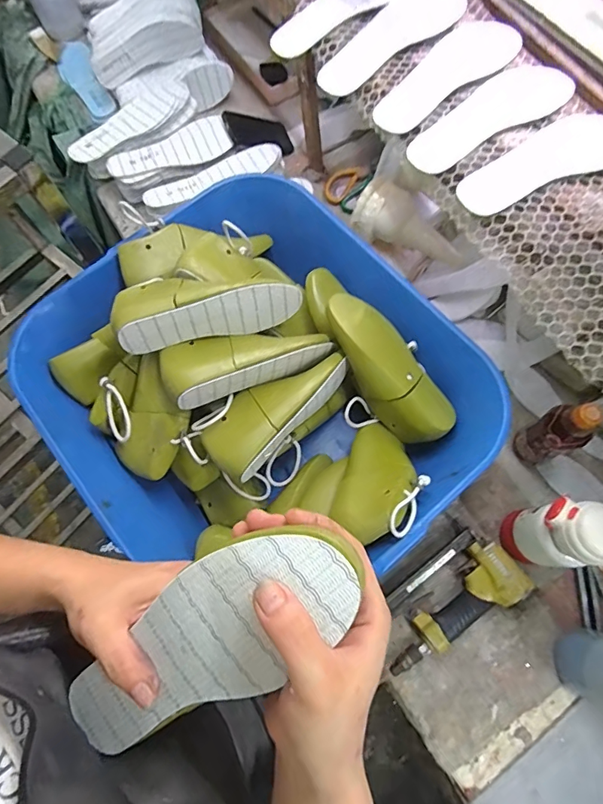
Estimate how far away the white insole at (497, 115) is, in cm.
53.2
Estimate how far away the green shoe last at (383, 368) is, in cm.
63.9
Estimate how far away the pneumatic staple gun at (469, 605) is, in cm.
62.8
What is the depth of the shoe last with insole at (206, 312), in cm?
60.0
